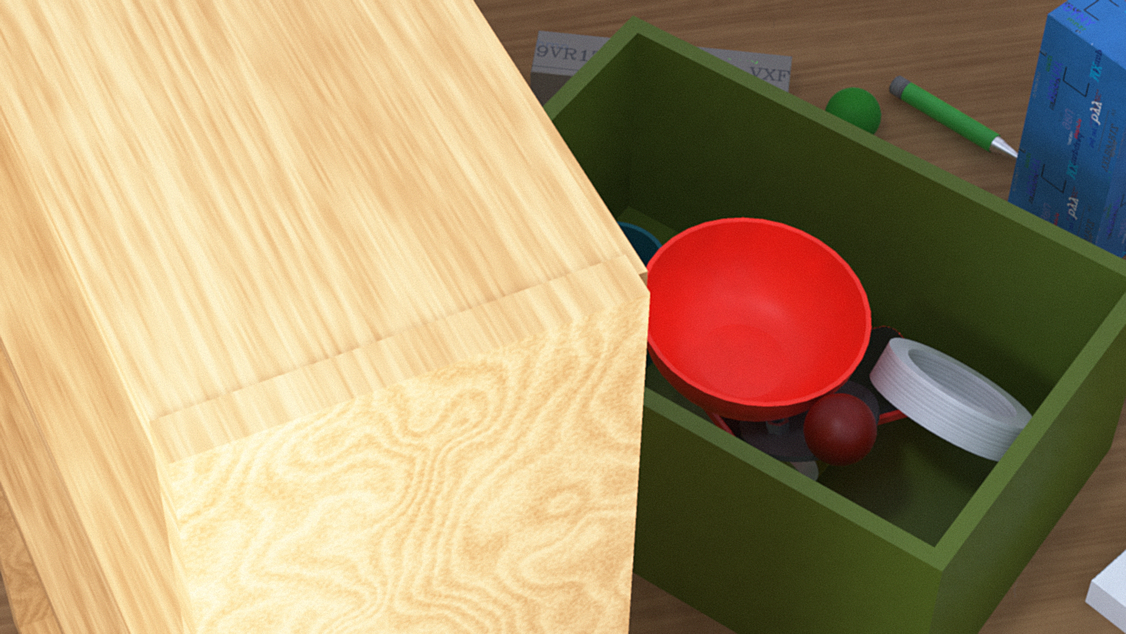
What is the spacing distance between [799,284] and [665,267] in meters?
0.09

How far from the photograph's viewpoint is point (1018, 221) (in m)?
1.64

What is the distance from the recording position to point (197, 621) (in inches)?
33.15

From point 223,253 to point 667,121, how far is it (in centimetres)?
96.8

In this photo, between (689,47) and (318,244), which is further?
(689,47)

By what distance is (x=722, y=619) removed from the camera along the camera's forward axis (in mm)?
1644

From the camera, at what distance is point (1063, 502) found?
168.7cm

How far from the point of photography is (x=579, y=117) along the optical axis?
171.7 centimetres

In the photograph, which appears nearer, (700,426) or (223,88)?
(223,88)

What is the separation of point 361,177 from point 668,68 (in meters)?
0.91

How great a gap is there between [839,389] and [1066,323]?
148mm

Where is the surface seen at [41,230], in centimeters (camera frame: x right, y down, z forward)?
(-22.5, -3.7, 116.3)

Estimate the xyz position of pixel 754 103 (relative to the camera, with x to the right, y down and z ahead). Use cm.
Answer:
(12.1, -13.6, 171.0)

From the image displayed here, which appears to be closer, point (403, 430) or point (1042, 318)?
point (403, 430)

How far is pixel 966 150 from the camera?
1.91 metres

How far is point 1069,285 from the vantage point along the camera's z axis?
1644 millimetres

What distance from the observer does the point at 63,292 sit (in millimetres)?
1141
